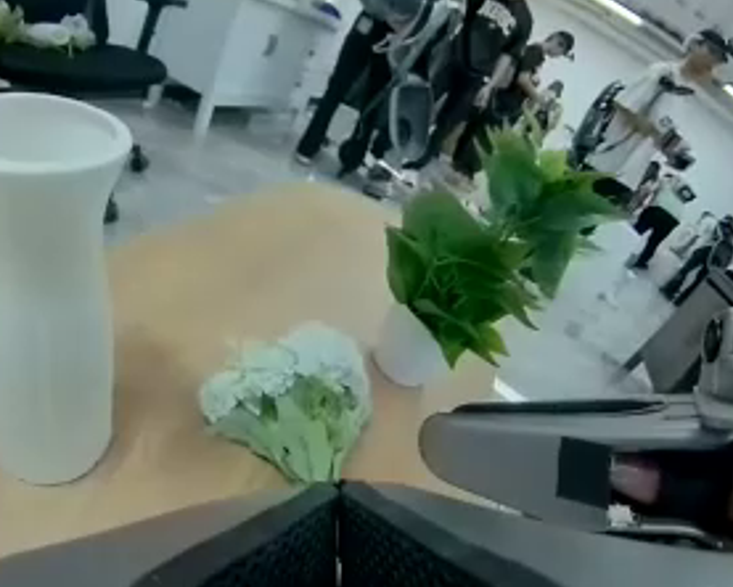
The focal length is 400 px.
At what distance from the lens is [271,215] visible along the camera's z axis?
64.1 centimetres

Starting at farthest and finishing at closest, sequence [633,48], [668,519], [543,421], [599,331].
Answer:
[633,48] > [599,331] > [543,421] > [668,519]

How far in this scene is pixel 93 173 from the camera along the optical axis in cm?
12.4

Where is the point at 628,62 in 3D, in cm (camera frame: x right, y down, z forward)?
(314.9, -270.5, 393.3)

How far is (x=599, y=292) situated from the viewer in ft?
9.602

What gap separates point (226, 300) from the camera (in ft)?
1.459

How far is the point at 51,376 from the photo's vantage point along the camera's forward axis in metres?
0.164

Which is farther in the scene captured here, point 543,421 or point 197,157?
point 197,157

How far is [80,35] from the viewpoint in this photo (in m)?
0.915

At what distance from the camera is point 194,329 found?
39.0cm

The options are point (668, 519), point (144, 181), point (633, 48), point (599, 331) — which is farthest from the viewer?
point (633, 48)

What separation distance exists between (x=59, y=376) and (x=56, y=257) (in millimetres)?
72

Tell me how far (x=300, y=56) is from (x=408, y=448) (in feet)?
8.053

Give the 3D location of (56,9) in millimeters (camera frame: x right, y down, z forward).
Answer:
(-1020, -955, 938)

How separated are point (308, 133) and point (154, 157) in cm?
93.9

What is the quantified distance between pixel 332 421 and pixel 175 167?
1.574 meters

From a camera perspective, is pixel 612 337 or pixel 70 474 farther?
pixel 612 337

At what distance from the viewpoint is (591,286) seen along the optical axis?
2900 mm

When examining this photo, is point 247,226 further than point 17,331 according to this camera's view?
Yes

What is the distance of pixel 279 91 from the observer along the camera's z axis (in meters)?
2.256

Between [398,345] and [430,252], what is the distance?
119 millimetres

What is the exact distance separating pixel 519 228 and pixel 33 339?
1.248 ft

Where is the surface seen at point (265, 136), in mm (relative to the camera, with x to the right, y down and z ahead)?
(-605, -961, 2289)
